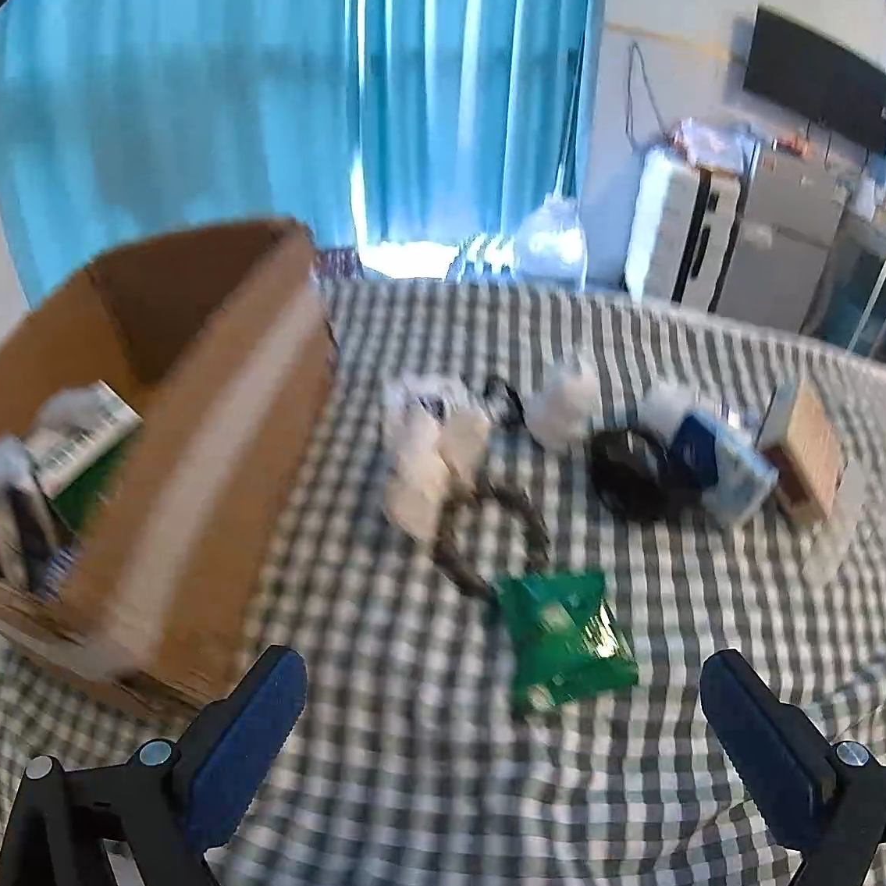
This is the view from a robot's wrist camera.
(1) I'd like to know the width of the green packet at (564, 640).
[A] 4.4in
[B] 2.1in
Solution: [B]
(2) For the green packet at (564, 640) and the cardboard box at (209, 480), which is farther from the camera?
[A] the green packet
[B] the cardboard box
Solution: [A]
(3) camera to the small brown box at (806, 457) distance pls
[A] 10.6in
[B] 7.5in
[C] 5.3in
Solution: [A]
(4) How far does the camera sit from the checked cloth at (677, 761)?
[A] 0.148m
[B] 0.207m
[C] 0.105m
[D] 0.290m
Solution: [B]
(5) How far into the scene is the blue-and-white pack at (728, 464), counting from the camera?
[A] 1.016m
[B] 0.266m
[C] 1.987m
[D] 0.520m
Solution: [B]
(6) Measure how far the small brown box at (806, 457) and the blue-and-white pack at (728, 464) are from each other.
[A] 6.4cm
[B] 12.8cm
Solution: [A]
